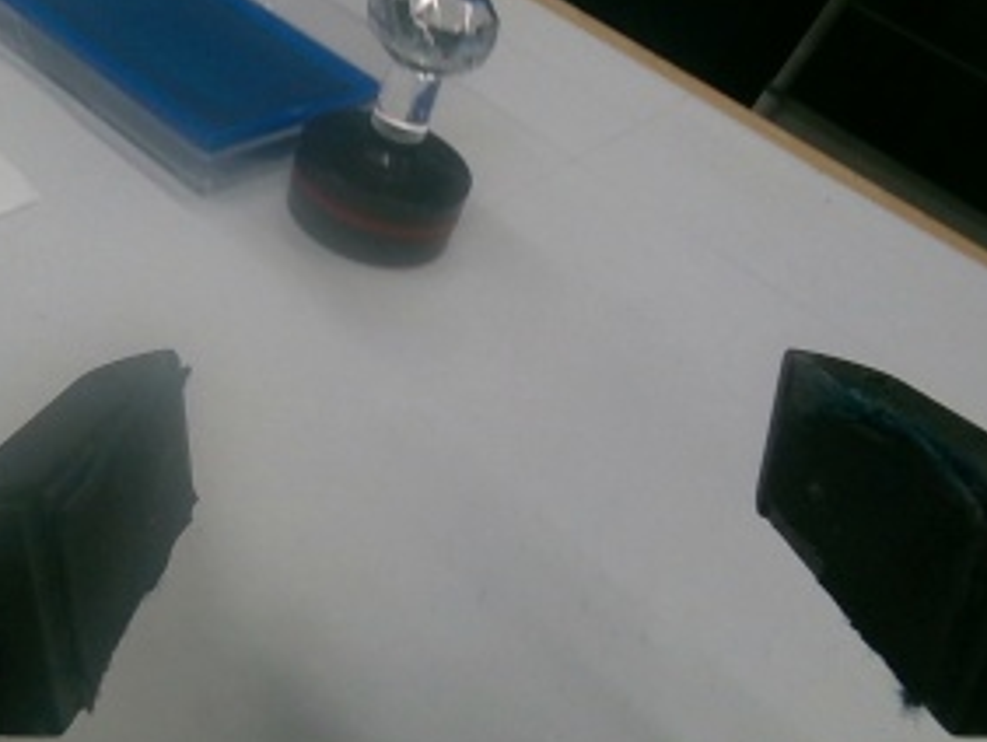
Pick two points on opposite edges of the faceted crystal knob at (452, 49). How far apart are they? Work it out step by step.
Physical size ≈ 2.6 cm
Edge pixels: (389, 53), (490, 47)
Size in the image = √((490 - 389)² + (53 - 47)²) = 101 px
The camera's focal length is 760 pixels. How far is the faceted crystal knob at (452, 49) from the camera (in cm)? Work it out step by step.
Depth = focal length · physical size / size in the image = 760 · 2.6 / 101 = 19.6 cm
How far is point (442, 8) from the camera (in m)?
0.187
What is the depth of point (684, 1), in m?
1.651
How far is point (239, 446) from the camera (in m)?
0.163
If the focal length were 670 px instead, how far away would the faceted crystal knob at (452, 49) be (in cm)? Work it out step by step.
Depth = focal length · physical size / size in the image = 670 · 2.6 / 101 = 17.2 cm
